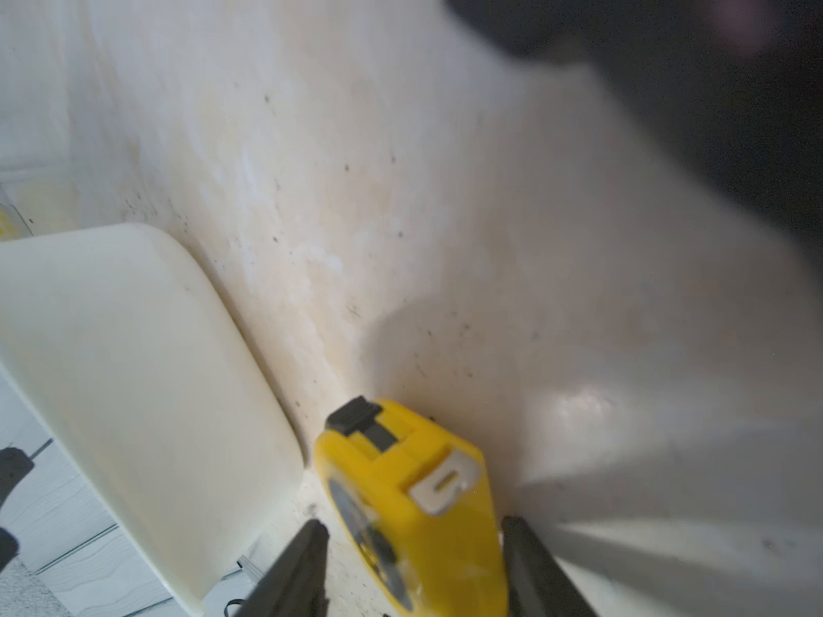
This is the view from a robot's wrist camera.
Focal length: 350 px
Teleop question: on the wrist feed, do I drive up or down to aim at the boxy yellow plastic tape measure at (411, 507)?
Up.

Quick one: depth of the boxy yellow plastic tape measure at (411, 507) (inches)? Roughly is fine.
3 inches.

